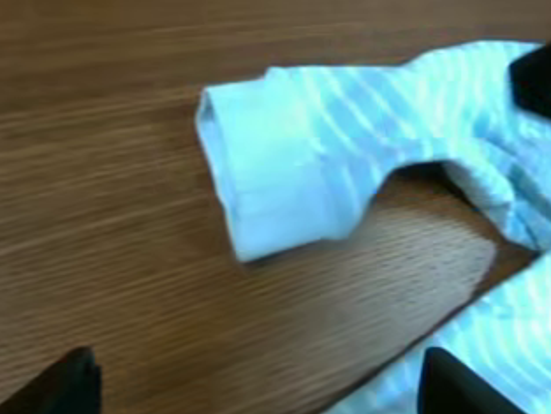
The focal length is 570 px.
what is distance of the surface at (80, 154) to the camera
Give it in mm. Roughly is fine.
191 mm.

Estimate how far from the lens the surface at (60, 245) is. Give it in mm. Roughly is fine.
181 mm.

From where this photo was taken, how far away is the surface at (175, 328) (mm)? Roughly is fine.
188 mm.

Depth estimate for the surface at (78, 207), please. Give it in mm. Roughly is fine.
186 mm.

the depth at the surface at (446, 30) (mm)? Roughly is fine.
275 mm.

Range to the surface at (23, 147) (mm)? Roughly is fine.
185 mm.

Let me know the depth of the surface at (66, 74). Give it in mm. Roughly is fine.
197 mm.

Work out how far the surface at (175, 328) is from the surface at (66, 74). Give it in mm. Roughly is fine.
95 mm.

